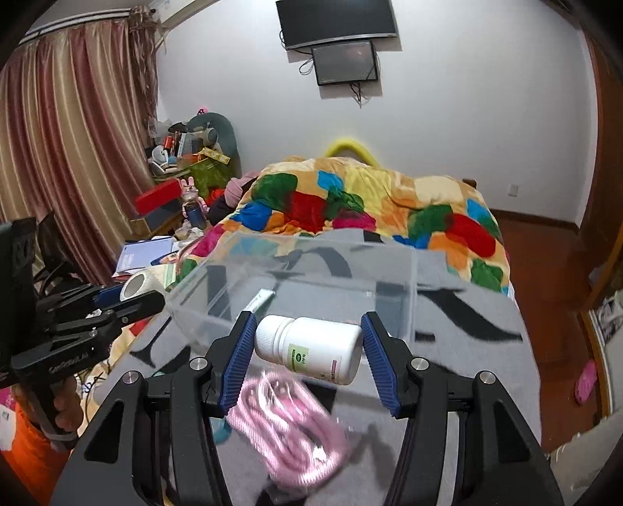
**What distance is point column 172, row 157 from the camera at?**
1.62m.

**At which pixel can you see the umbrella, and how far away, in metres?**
Umbrella not found.

**Range to point column 150, row 181?**
1.60m.

**Is a white pill bottle in the frame?**
Yes.

